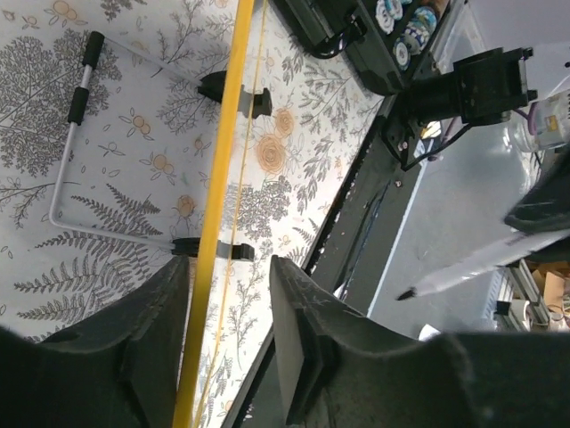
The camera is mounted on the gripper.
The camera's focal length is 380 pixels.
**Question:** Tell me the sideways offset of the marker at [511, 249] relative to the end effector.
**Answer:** 10.9 cm right.

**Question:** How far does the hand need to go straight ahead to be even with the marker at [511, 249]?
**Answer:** 0.5 cm.

